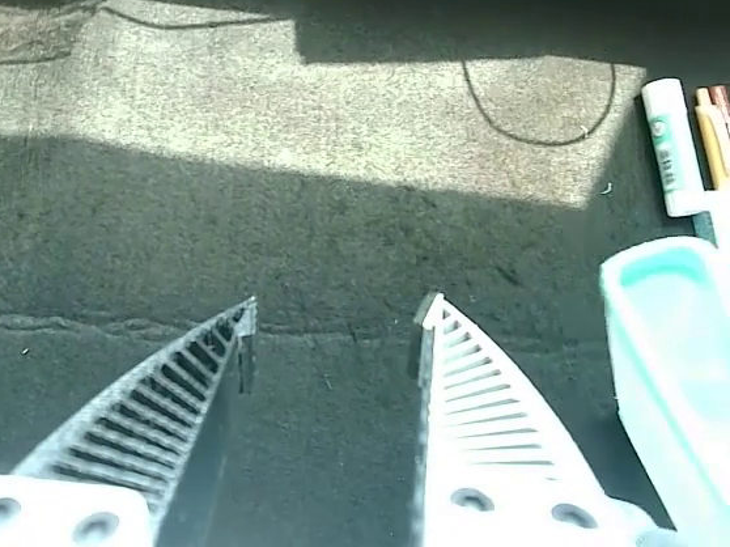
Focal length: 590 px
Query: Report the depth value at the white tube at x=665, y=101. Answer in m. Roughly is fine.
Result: That's 0.34 m.
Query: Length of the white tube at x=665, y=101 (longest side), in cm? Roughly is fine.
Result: About 8 cm.
